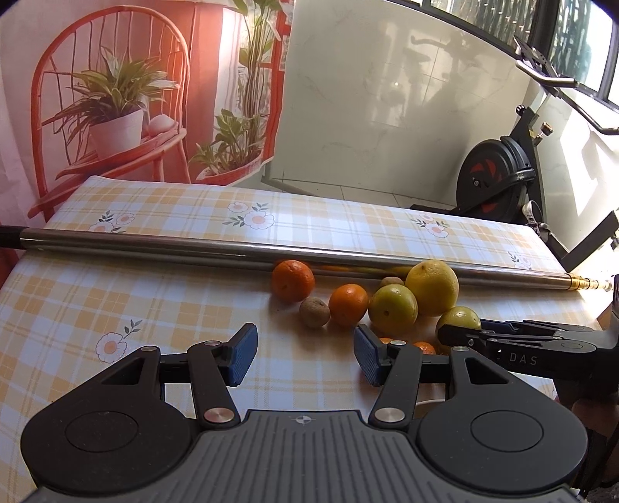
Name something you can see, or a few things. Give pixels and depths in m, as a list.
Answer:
- printed backdrop (115,96): 0.420 m
- checked tablecloth (115,286): 0.246 m
- brown kiwi (314,312): 0.243 m
- long metal rod (231,249): 0.275 m
- exercise bike (499,174): 0.976 m
- large yellow citrus (431,287): 0.250 m

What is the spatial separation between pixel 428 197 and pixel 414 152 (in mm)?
297

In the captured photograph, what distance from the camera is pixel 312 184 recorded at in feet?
4.53

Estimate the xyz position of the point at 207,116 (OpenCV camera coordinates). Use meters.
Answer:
(-0.271, -0.410, 0.711)

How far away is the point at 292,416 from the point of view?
0.06 meters

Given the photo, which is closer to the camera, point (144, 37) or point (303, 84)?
point (144, 37)

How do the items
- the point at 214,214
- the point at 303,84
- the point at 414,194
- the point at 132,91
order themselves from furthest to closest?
the point at 414,194, the point at 303,84, the point at 132,91, the point at 214,214

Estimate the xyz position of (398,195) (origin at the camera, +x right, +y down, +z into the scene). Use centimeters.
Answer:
(50.4, -35.9, 147.1)

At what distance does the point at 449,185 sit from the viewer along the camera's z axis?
4.705 feet

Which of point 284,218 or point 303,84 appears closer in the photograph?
point 284,218

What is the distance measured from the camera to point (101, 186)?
0.38 meters

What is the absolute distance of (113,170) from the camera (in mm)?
506

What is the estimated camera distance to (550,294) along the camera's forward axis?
33.8 cm

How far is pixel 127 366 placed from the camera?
7.8cm

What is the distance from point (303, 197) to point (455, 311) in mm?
270

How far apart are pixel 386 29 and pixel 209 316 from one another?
129.6 cm

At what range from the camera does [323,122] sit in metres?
1.18

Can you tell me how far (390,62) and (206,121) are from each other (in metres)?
0.86
